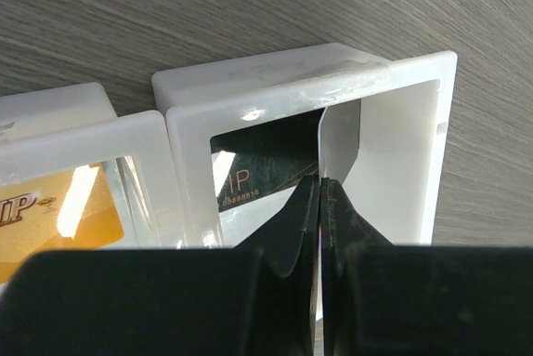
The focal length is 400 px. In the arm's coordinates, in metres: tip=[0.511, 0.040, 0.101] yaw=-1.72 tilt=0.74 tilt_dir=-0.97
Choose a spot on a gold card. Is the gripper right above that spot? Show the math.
Gold card: at (15, 221)
Where the gripper would land: (270, 148)
Offset right in the picture ≈ -0.095 m
Offset up in the picture ≈ -0.008 m
Picture right, in the arm's axes = (cos(yaw), sin(yaw)) = (cos(-1.72), sin(-1.72)) = (-0.149, -0.989)
Picture up, in the arm's axes = (-sin(yaw), cos(yaw)) = (0.989, -0.149)
Move = offset right × picture right + offset up × picture up = -0.095 × (-0.149, -0.989) + (-0.008) × (0.989, -0.149) = (0.006, 0.095) m
New position = tip + move = (0.511, 0.040) + (0.006, 0.095) = (0.517, 0.135) m
Length of the move = √(0.006² + 0.095²) = 0.095 m
Lined up (within 0.02 m)? 0.095 ≥ 0.02, so no
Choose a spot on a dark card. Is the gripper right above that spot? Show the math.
Dark card: at (261, 165)
Where the gripper would land: (270, 148)
Offset right in the picture ≈ -0.005 m
Offset up in the picture ≈ -0.008 m
Picture right, in the arm's axes = (cos(yaw), sin(yaw)) = (cos(-1.72), sin(-1.72)) = (-0.149, -0.989)
Picture up, in the arm's axes = (-sin(yaw), cos(yaw)) = (0.989, -0.149)
Move = offset right × picture right + offset up × picture up = -0.005 × (-0.149, -0.989) + (-0.008) × (0.989, -0.149) = (-0.007, 0.006) m
New position = tip + move = (0.511, 0.040) + (-0.007, 0.006) = (0.504, 0.046) m
Length of the move = √((-0.007)² + 0.006²) = 0.009 m
Lined up (within 0.02 m)? 0.009 < 0.02, so yes
